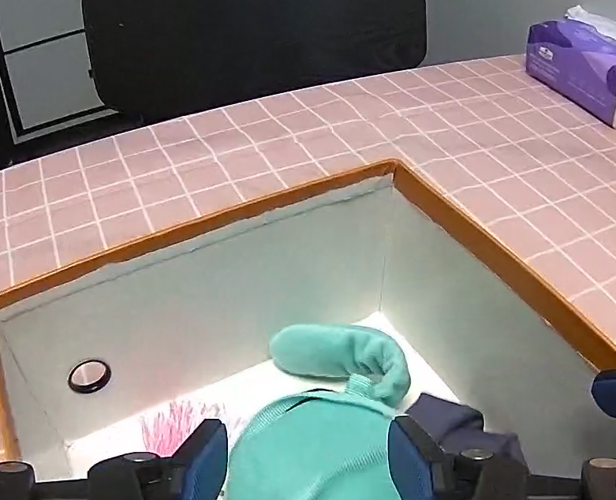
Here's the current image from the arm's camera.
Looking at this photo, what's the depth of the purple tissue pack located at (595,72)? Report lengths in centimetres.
58.3 cm
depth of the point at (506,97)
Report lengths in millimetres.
640 mm
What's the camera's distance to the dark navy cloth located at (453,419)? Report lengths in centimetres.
27.8 cm
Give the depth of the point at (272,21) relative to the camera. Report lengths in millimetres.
667 mm
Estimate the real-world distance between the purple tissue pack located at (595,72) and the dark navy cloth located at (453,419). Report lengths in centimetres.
48.5 cm
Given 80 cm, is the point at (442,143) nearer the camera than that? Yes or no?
yes
